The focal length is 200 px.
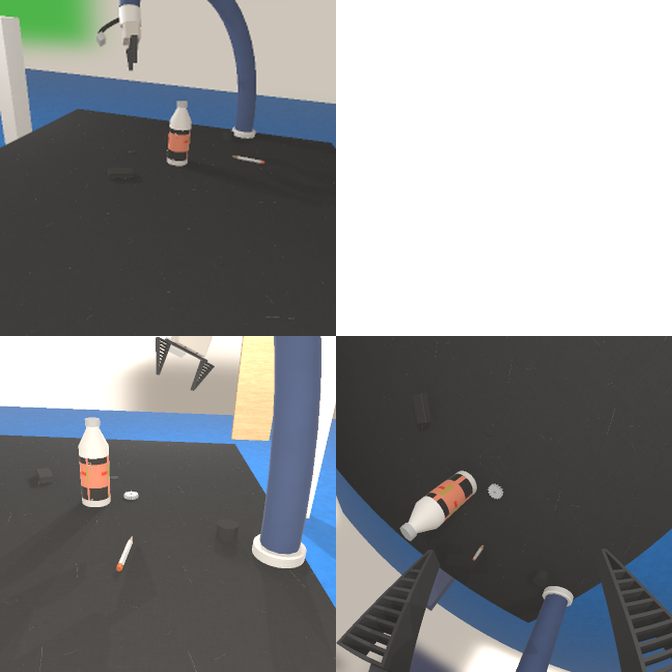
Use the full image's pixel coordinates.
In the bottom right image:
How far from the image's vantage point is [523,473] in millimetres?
364

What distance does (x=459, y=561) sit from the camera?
685 mm

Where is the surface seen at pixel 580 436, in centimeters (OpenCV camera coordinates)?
(11.4, -10.4, 27.7)

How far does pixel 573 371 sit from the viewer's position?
0.744ft

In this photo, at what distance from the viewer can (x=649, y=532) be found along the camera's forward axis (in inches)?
11.72

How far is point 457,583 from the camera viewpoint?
2620mm

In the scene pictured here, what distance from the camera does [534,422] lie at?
0.300 metres

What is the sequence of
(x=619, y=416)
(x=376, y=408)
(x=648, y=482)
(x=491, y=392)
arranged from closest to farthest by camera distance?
(x=619, y=416), (x=648, y=482), (x=491, y=392), (x=376, y=408)

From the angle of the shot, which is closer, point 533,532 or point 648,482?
point 648,482

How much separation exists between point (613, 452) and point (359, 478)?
100.8cm

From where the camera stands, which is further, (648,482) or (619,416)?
(648,482)

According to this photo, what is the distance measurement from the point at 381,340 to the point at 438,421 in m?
0.320

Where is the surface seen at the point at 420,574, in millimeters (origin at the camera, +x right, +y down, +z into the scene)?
(-47, 38, 100)

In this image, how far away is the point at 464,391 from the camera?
0.325 meters

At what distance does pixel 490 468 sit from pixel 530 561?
0.846 feet

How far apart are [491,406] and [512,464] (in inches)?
4.44

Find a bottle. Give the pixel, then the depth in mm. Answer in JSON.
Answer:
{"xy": [440, 504], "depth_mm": 352}

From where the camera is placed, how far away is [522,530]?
44.7cm

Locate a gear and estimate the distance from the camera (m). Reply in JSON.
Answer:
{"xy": [496, 491], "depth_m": 0.408}
